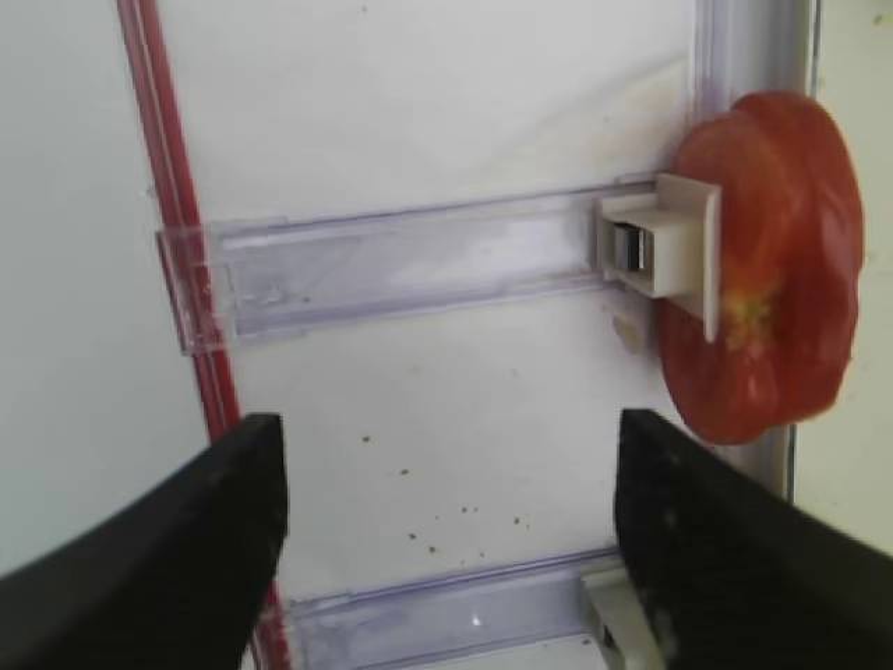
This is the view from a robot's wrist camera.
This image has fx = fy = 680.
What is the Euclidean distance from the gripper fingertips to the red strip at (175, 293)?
12.9 centimeters.
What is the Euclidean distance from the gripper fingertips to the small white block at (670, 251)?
9.3 centimeters.
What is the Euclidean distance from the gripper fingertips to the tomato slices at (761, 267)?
9.9 centimeters.
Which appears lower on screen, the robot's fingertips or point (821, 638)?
Point (821, 638).
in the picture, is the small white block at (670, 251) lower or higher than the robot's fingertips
Higher.
